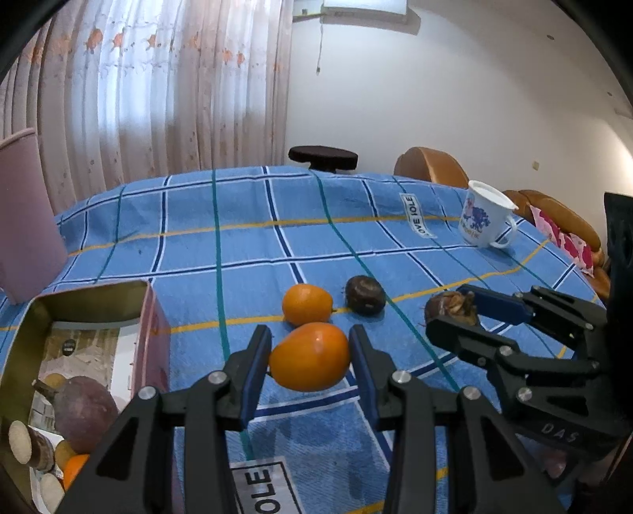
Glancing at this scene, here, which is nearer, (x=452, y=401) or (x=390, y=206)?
(x=452, y=401)

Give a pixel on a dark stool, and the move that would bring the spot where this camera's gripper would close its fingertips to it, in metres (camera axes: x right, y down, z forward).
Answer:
(322, 156), offset (0.105, -0.968, 1.695)

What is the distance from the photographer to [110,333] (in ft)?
0.499

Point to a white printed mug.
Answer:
[484,217]

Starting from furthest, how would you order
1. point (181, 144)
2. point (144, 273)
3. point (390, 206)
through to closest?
point (181, 144) > point (390, 206) > point (144, 273)

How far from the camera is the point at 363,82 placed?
1799 mm

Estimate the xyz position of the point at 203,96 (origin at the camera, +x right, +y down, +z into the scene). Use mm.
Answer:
(-614, -1007, 1030)

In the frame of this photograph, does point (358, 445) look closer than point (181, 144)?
Yes

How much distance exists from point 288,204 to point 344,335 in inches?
9.97

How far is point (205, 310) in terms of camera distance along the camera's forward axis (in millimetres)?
193

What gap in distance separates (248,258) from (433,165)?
1327mm

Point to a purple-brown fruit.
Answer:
(85,411)

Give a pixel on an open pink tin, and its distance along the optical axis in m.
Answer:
[152, 316], 0.137 m

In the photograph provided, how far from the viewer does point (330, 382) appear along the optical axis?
10.4 cm

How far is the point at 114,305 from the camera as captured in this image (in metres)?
0.153

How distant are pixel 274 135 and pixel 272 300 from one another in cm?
226.9

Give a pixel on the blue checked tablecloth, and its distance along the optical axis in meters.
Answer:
(237,245), 0.278 meters

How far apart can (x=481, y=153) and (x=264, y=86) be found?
7.431 feet

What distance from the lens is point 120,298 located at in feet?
0.498

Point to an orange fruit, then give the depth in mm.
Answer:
[310,356], 101 mm

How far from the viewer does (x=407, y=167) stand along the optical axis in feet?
4.972

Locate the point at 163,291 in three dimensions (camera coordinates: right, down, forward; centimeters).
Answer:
(-14.2, 2.0, 20.5)

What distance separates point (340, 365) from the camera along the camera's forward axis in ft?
0.342
